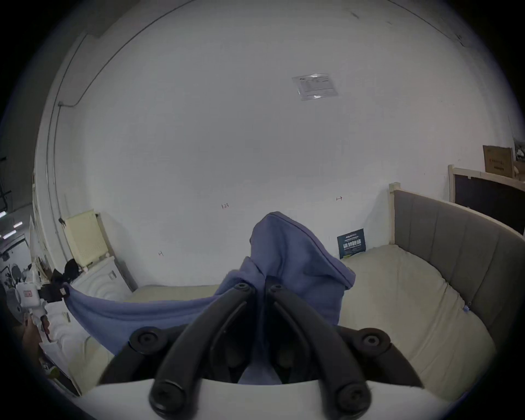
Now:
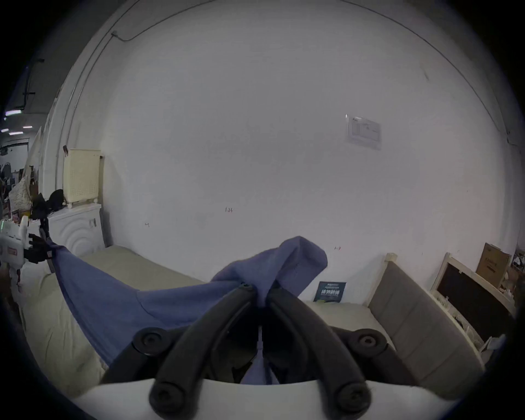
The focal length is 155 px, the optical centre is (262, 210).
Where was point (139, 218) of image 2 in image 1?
[151, 251]
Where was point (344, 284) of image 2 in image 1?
[361, 231]
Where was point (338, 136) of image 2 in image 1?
[292, 98]
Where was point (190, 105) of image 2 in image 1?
[154, 132]
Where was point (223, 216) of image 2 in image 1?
[222, 214]
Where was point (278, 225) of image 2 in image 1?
[273, 200]
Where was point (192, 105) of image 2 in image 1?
[156, 131]
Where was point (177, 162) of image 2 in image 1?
[162, 185]
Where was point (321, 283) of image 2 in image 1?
[339, 238]
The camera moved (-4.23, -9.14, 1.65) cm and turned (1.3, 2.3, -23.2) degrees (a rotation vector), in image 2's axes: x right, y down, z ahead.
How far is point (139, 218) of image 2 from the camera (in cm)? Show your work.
Same point in image 1: (151, 251)
Lens distortion: too large to triangulate
Depth ~ 92.6 cm
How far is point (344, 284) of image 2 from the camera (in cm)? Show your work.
Same point in image 1: (361, 231)
Lens distortion: too large to triangulate
Depth ~ 79.7 cm
